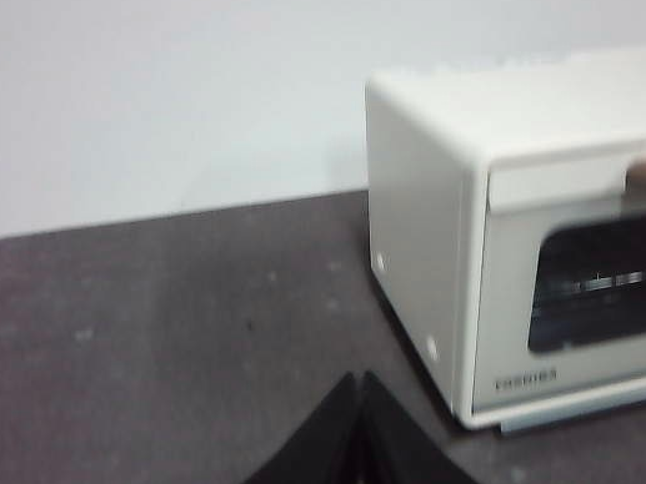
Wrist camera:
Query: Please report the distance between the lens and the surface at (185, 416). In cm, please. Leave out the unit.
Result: 40.7
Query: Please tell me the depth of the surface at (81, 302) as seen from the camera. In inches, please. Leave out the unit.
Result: 21.9
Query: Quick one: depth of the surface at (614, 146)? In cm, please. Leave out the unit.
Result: 26.7
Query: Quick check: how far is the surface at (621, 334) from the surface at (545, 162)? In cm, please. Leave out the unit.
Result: 14.1
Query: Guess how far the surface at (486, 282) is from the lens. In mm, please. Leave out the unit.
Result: 291
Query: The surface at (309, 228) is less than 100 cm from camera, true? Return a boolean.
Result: true
